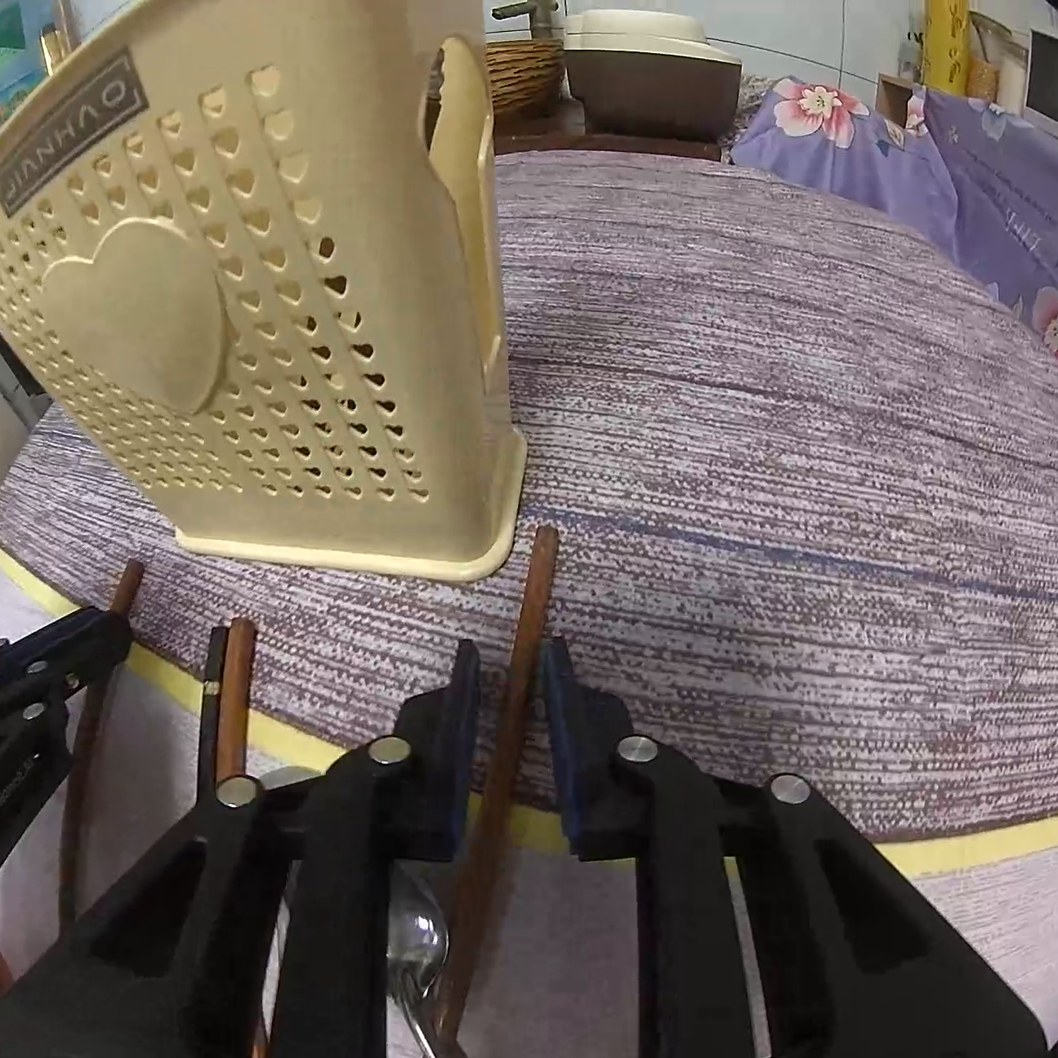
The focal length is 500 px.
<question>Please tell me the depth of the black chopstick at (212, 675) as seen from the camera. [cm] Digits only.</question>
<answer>12.8</answer>
